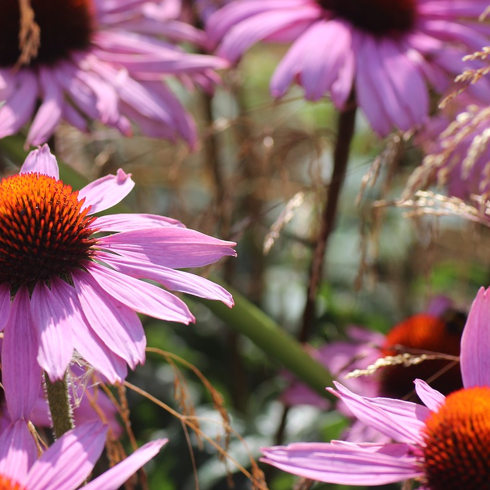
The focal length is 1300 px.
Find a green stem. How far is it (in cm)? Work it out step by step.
Position in the image: (272, 340)
Edges: (187, 297), (334, 397)
Size in pixels = sqrt((334 - 187)^2 + (397 - 297)^2) = 178 px
True size ≈ 5.9 cm
Distance from the camera = focal length * true size / size in pixels = 1300 * 5.9 / 178 = 43.1 cm
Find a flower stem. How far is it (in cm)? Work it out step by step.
Position in the image: (328, 214)
Edges: (303, 341), (352, 93)
Size in pixels = sqrt((352 - 303)^2 + (341 - 93)^2) = 253 px
True size ≈ 9.3 cm
Distance from the camera = focal length * true size / size in pixels = 1300 * 9.3 / 253 = 47.8 cm
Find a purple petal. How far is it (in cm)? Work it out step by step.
Position in the image: (342, 463)
Edges: (264, 456), (421, 471)
Size in pixels = sqrt((421 - 264)^2 + (471 - 456)^2) = 158 px
True size ≈ 3.7 cm
Distance from the camera = focal length * true size / size in pixels = 1300 * 3.7 / 158 = 30.4 cm
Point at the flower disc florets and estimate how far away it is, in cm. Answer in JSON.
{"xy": [27, 230], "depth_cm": 33.4}
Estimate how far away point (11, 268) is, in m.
0.336
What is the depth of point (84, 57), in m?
0.479
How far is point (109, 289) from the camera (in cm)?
32.7
